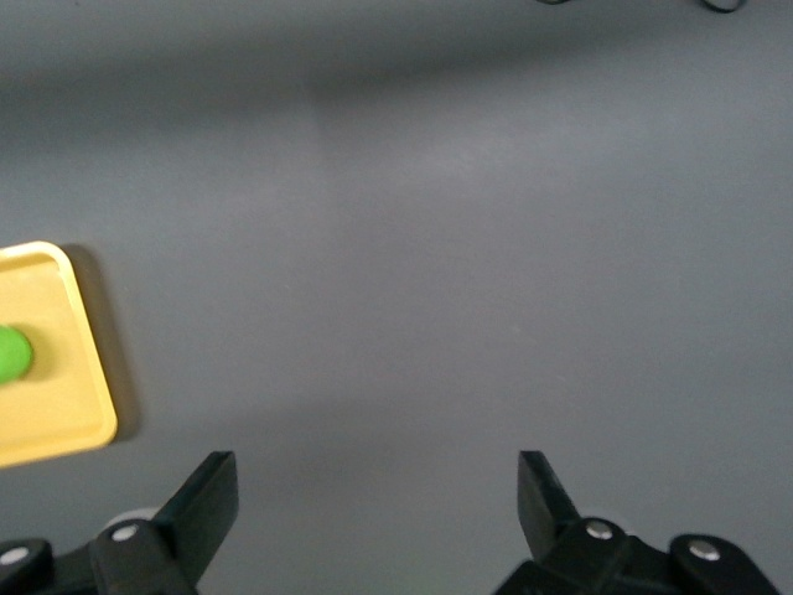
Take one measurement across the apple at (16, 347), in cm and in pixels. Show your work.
True span ≈ 6.0 cm
Endpoints: (16, 330), (16, 378)
Span in pixels = 378 - 330 = 48 px
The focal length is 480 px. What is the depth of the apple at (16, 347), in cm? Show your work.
Depth = focal length * true span / span in pixels = 480 * 6.0 / 48 = 60.0 cm
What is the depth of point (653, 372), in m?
0.606
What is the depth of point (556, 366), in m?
0.608
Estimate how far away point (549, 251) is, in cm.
59.1
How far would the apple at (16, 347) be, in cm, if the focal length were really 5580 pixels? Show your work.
Depth = focal length * true span / span in pixels = 5580 * 6.0 / 48 = 697.5 cm
